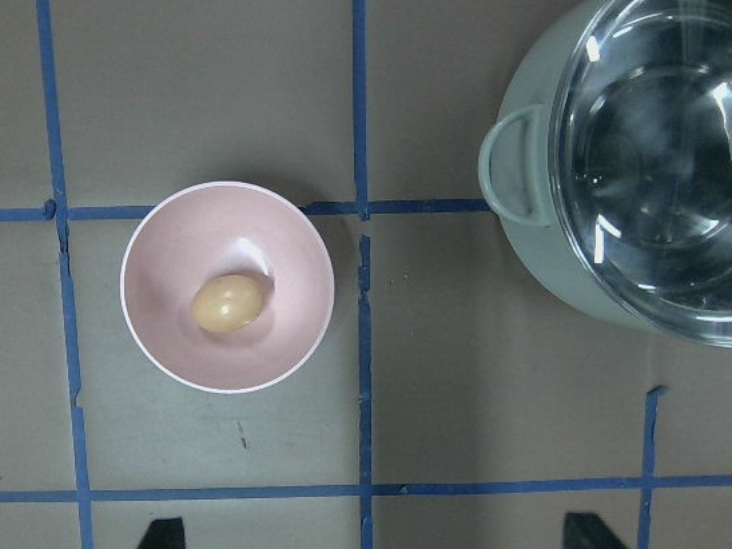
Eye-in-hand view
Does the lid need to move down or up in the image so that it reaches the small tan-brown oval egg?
Down.
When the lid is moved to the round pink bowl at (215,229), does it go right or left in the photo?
Left.
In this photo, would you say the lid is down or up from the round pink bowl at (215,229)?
Up.
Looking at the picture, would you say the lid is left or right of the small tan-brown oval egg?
Right.
